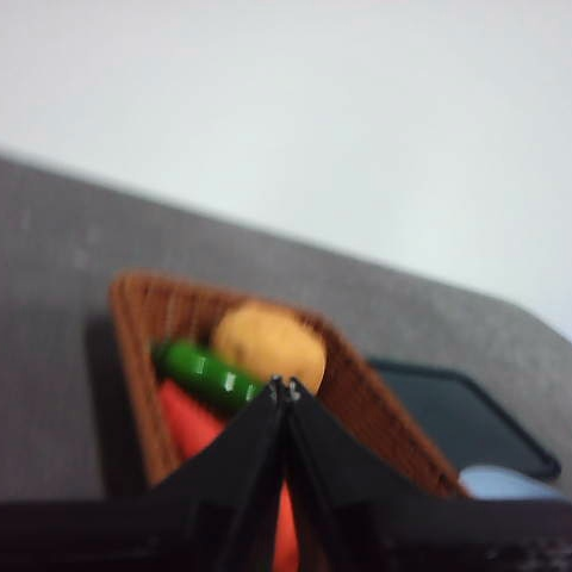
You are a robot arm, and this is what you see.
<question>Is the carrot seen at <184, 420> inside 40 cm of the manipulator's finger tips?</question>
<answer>Yep</answer>
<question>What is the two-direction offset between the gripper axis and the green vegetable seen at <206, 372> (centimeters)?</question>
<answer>Left: 5 cm, down: 11 cm</answer>
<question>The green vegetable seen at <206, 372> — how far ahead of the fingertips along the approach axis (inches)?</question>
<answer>8 in</answer>
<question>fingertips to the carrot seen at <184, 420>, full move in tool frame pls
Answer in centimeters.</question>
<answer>Left: 6 cm, down: 11 cm, forward: 16 cm</answer>
